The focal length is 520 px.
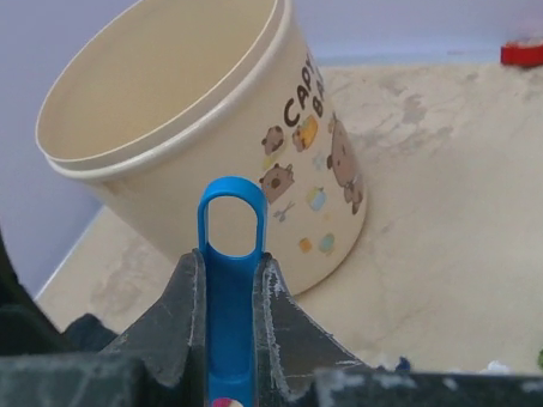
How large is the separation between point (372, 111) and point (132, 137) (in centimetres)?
28.3

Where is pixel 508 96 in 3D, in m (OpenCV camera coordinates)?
(0.240, -0.109, 0.543)

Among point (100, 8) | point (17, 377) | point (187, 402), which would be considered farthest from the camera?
point (100, 8)

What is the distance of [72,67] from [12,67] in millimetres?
278

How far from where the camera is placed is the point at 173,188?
0.363 metres

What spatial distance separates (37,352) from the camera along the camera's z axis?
0.840ft

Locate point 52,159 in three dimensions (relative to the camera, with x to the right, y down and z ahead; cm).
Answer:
(-16.1, -3.2, 37.2)

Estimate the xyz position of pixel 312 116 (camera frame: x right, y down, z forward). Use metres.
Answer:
(0.030, -0.066, 0.401)

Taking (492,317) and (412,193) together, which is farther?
(412,193)

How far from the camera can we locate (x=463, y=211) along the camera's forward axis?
1.585ft

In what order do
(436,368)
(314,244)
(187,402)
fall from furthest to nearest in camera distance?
(314,244), (436,368), (187,402)

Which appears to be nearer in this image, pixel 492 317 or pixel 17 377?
pixel 17 377

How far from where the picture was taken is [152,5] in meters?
0.485

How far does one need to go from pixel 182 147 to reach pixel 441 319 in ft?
0.829

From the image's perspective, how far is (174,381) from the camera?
6.5cm

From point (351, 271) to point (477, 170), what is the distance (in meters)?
0.152

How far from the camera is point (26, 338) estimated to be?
10.04 inches

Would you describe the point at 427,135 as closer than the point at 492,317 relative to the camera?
No

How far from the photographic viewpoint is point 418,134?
22.29 inches

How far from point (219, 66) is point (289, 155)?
17.1cm

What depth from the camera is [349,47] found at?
0.704 meters

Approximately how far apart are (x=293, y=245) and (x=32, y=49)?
50.5 cm

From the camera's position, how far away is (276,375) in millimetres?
73
